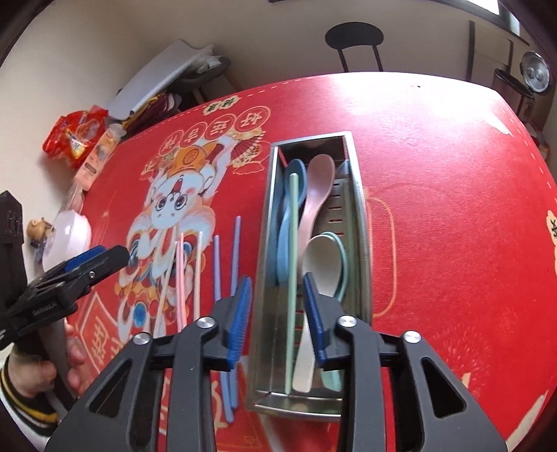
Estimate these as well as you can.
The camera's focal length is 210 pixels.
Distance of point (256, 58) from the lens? 873 mm
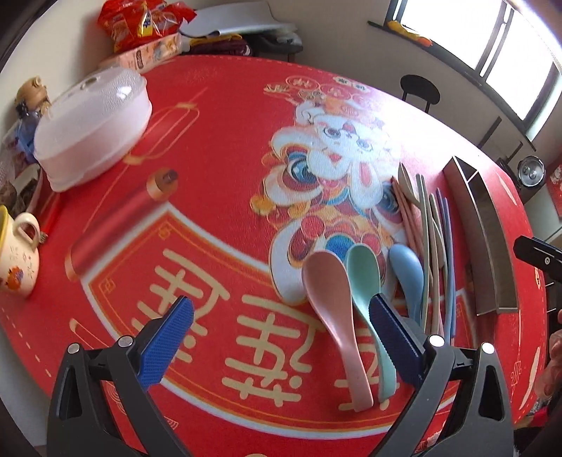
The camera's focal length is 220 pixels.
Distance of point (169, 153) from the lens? 240 mm
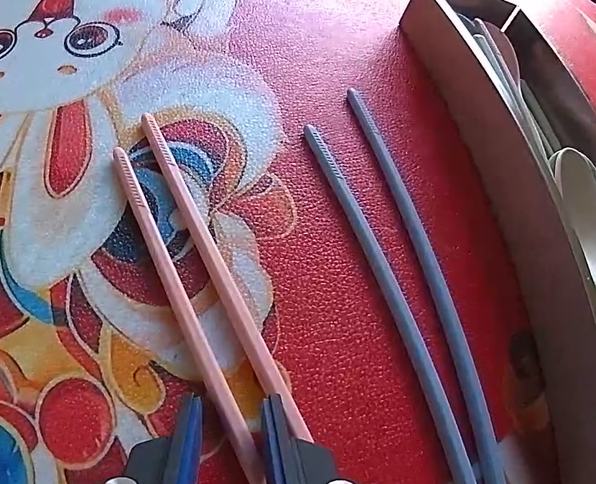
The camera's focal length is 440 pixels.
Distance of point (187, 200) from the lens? 152 mm
